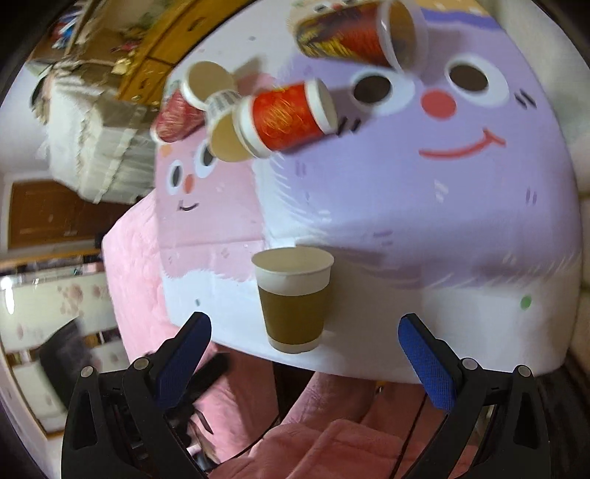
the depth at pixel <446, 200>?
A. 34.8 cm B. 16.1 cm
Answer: B
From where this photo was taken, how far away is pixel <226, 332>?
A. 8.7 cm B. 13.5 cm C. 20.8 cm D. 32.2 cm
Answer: D
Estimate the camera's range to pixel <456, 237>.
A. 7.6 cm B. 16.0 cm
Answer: B
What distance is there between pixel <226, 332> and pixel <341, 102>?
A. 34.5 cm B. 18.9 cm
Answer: A
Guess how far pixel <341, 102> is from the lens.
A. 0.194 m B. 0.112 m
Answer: A
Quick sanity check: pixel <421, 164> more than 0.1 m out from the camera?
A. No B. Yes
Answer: B
